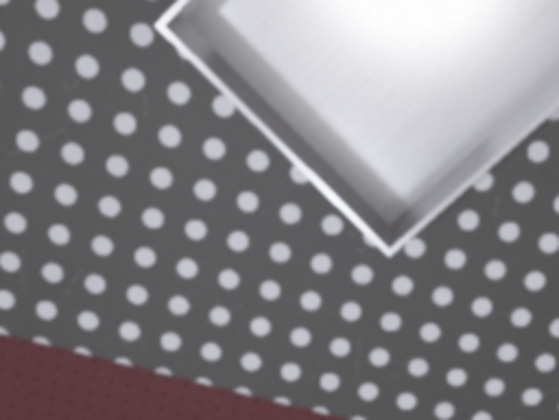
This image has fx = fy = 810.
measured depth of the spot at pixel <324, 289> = 43.8cm
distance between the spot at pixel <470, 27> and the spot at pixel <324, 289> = 15.7cm
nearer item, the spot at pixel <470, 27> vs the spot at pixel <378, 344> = the spot at pixel <470, 27>
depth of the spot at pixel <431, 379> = 44.7cm
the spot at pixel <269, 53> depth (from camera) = 40.0cm
